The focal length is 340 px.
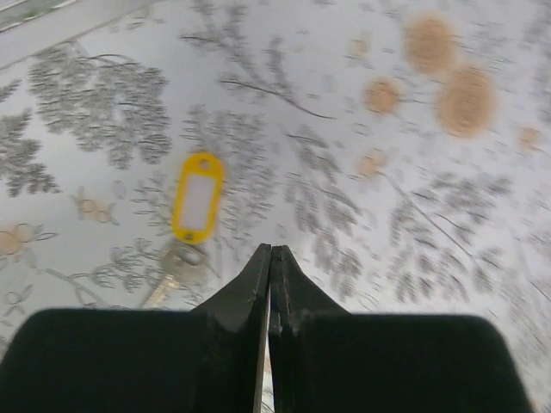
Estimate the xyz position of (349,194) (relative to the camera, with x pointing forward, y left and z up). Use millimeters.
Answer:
(196, -42, 10)

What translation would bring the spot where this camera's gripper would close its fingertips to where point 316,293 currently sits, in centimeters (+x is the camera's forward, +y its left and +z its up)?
(-5.9, -1.4, -0.4)

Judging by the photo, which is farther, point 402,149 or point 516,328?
point 516,328

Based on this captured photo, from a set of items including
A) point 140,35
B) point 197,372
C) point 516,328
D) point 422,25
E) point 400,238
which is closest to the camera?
point 197,372

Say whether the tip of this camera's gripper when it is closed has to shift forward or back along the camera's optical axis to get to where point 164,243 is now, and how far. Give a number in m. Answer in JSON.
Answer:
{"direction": "forward", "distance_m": 0.032}

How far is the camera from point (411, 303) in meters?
0.221

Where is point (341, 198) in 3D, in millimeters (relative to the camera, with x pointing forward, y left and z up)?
(195, -37, 8)

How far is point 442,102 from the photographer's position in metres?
0.194

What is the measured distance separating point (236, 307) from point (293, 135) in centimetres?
12.2

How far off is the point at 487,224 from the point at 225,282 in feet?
0.570

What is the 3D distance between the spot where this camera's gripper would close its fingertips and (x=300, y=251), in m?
0.052

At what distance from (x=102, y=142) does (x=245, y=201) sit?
7.8 cm

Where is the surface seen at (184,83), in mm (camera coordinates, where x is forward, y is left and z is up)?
(165, 46, 64)

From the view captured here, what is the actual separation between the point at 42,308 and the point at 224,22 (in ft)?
0.578

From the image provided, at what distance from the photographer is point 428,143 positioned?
0.198 metres

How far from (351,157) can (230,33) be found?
9.1cm

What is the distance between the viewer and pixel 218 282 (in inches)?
7.58

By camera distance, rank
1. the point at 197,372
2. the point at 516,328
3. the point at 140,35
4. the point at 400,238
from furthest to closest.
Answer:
the point at 516,328
the point at 400,238
the point at 140,35
the point at 197,372

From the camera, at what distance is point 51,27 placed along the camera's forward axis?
0.151 m

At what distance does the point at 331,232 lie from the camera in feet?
0.653

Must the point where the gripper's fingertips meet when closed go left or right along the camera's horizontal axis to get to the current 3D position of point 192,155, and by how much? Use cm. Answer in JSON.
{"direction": "left", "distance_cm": 4.0}

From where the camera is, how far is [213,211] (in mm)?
183

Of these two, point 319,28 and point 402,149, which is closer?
point 319,28

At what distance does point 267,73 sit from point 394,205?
0.349ft

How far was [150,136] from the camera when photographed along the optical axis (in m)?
0.168

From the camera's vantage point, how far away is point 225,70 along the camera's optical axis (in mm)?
168

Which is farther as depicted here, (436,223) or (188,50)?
(436,223)
